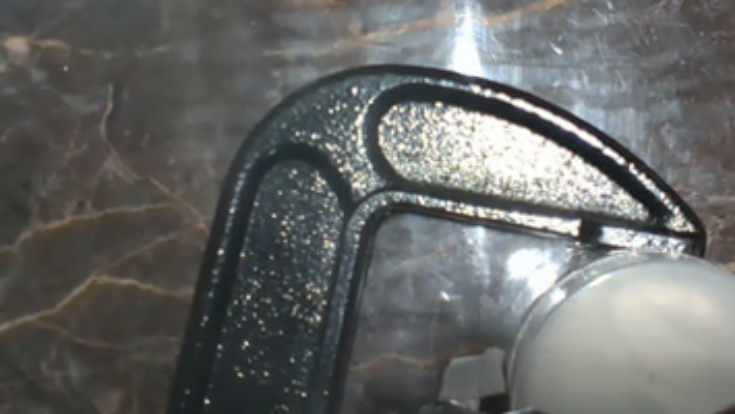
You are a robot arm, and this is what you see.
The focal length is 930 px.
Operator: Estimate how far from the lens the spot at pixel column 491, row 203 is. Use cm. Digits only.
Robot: 27.0
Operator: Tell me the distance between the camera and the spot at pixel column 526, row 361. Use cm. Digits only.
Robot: 20.7
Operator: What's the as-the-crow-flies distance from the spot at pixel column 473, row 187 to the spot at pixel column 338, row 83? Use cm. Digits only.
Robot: 4.9
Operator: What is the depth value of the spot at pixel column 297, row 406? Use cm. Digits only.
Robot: 27.7
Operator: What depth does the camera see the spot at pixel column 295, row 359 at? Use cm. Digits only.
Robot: 27.7
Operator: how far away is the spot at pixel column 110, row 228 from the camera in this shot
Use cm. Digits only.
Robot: 29.7
